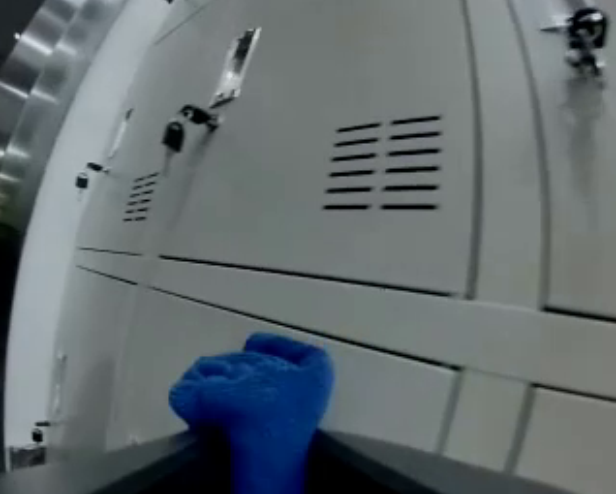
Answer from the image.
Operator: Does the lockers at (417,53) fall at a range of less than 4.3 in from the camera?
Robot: No.
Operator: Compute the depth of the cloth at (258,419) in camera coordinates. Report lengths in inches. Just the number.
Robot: 3
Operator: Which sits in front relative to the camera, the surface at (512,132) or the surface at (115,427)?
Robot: surface at (512,132)
